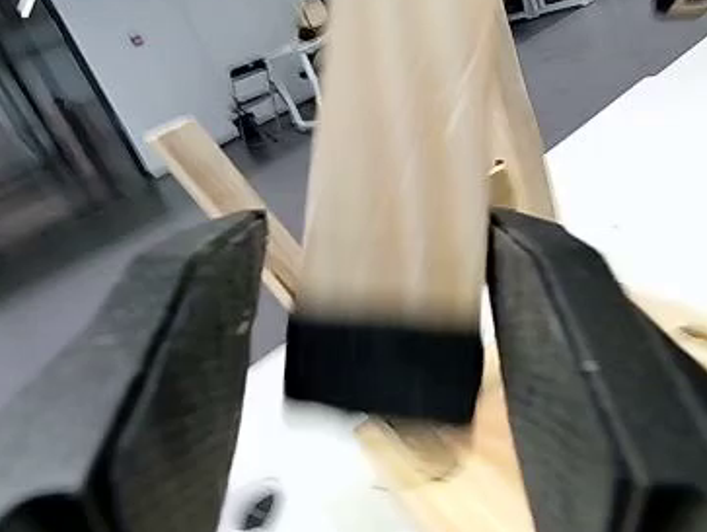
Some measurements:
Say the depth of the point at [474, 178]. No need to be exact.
9 cm
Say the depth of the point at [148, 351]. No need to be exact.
6 cm
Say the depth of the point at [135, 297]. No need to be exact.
7 cm
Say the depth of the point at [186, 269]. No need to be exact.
7 cm
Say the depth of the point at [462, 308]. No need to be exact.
9 cm
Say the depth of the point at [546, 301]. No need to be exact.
7 cm
